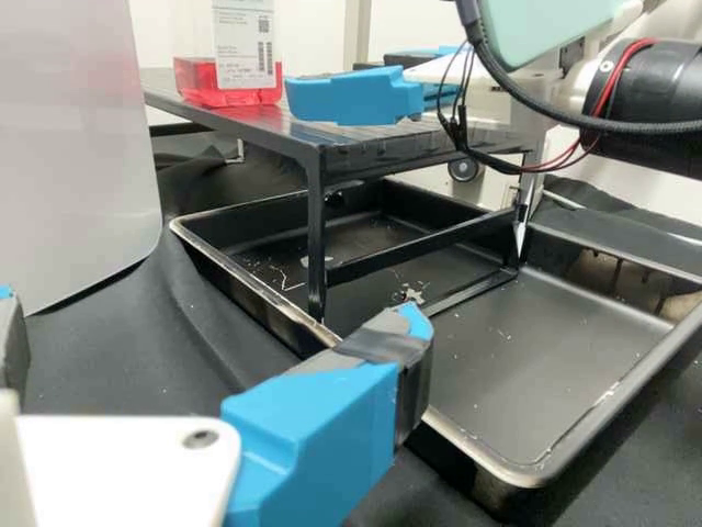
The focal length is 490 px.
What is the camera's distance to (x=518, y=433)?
0.926 ft

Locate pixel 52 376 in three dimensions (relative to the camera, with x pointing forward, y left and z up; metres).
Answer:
(0.312, 0.186, -0.069)

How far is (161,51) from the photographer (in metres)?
0.902

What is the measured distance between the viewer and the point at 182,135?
32.60 inches

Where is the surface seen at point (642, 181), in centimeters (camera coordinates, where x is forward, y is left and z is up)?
(64.4, -38.0, 10.8)

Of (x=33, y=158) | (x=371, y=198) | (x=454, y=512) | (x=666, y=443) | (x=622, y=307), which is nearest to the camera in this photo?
(x=454, y=512)

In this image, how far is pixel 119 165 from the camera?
399 millimetres

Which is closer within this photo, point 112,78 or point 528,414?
point 528,414

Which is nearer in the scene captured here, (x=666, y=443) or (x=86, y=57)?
(x=666, y=443)

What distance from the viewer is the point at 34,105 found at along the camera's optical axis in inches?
13.09

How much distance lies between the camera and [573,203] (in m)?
0.638

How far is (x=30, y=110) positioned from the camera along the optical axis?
331mm

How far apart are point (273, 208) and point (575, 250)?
11.29 inches

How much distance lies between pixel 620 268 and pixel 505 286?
0.295 ft

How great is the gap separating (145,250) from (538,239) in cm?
35.5

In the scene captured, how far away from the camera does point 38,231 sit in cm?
35.5

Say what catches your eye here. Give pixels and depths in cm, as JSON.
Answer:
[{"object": "black tray", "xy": [527, 373], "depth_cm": 33.1}]

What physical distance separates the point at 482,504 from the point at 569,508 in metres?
0.048
